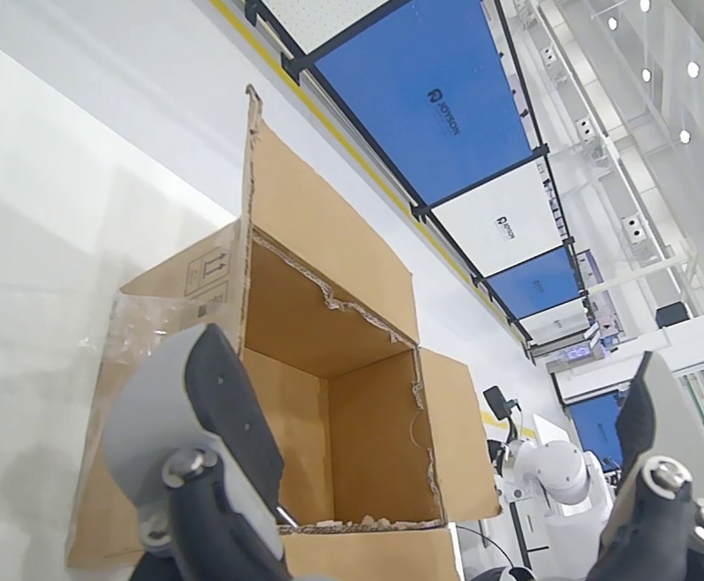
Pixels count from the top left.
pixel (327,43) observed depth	233.6 cm
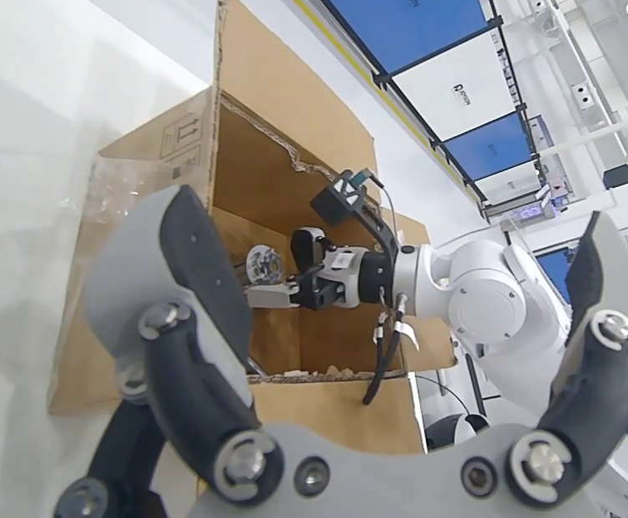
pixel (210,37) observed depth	160.3 cm
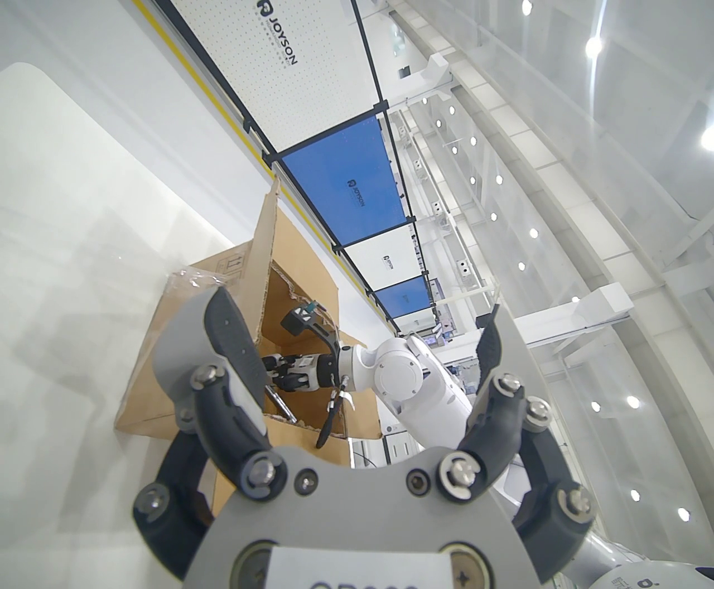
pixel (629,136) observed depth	316.1 cm
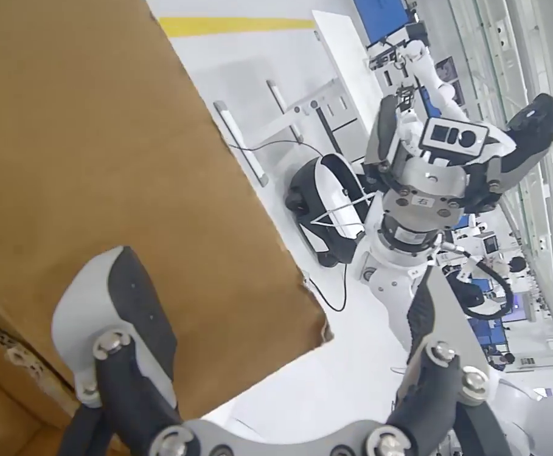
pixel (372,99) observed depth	162.5 cm
